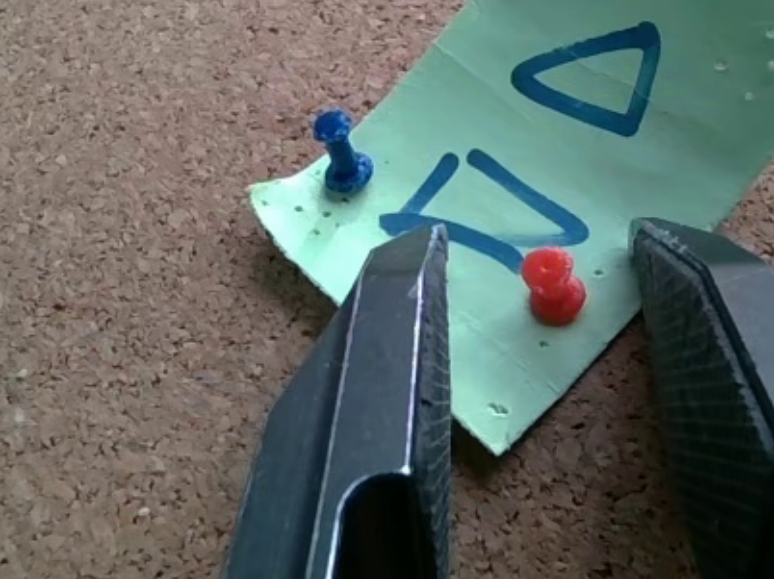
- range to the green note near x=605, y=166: 10.9 cm.
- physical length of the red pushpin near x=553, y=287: 1.1 cm.
